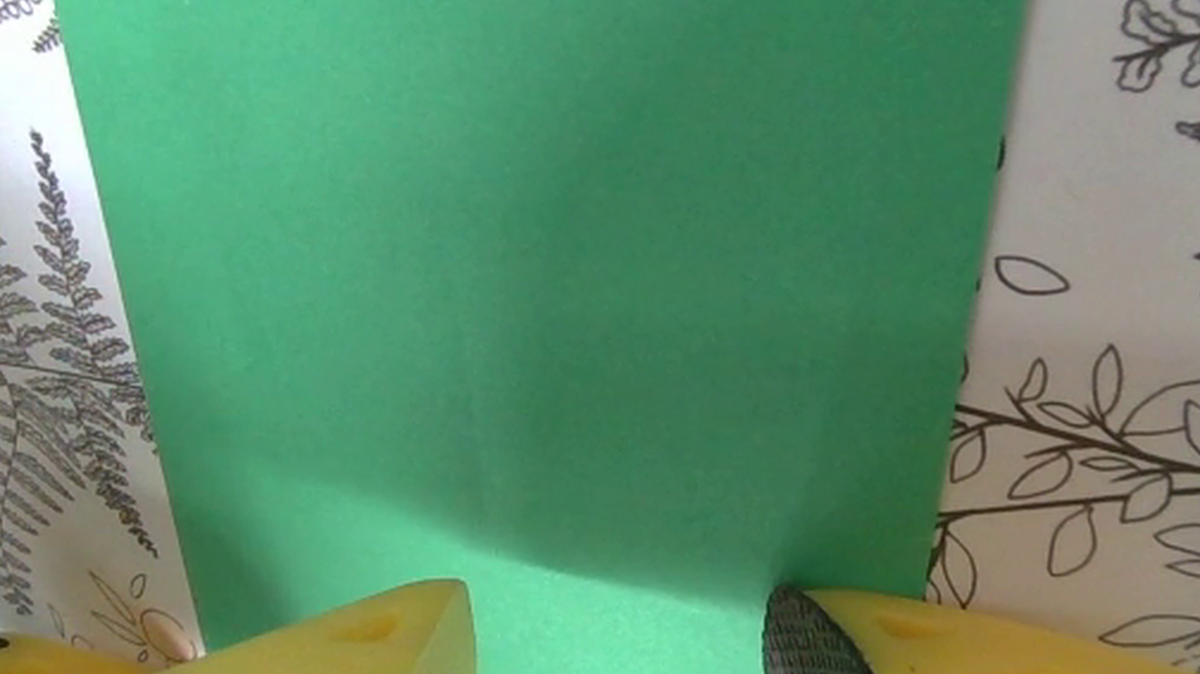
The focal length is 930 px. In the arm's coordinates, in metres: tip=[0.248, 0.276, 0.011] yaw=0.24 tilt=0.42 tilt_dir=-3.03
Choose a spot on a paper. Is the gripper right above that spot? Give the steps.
Paper: pixel (1167, 470)
Spot straight below the gripper: (655, 597)
Error right in the image ~ 0.042 m
Error up in the image ~ 0.026 m
Image right, in the arm's axes = (cos(yaw), sin(yaw)) = (cos(0.24), sin(0.24)) = (0.971, 0.238)
Image up, in the arm's axes = (-sin(yaw), cos(yaw)) = (-0.238, 0.971)
Move = error right * image right + error up * image up = 0.042 * (0.971, 0.238) + 0.026 * (-0.238, 0.971) = (0.035, 0.035) m
Goal = tip + move = (0.248, 0.276) + (0.035, 0.035) = (0.283, 0.311) m
Distance to move = sqrt(0.035**2 + 0.035**2) = 0.049 m
Lined up (within 0.02 m)? 0.049 >= 0.02, so no
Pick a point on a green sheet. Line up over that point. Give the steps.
Green sheet: pixel (539, 46)
Spot straight below the gripper: (655, 597)
Error right in the image ~ -0.009 m
Error up in the image ~ 0.056 m
Image right, in the arm's axes = (cos(yaw), sin(yaw)) = (cos(0.24), sin(0.24)) = (0.971, 0.238)
Image up, in the arm's axes = (-sin(yaw), cos(yaw)) = (-0.238, 0.971)
Move = error right * image right + error up * image up = -0.009 * (0.971, 0.238) + 0.056 * (-0.238, 0.971) = (-0.022, 0.052) m
Goal = tip + move = (0.248, 0.276) + (-0.022, 0.052) = (0.226, 0.328) m
Distance to move = sqrt((-0.022)**2 + 0.052**2) = 0.056 m
Lined up before moving (within 0.02 m)? 0.056 >= 0.02, so no
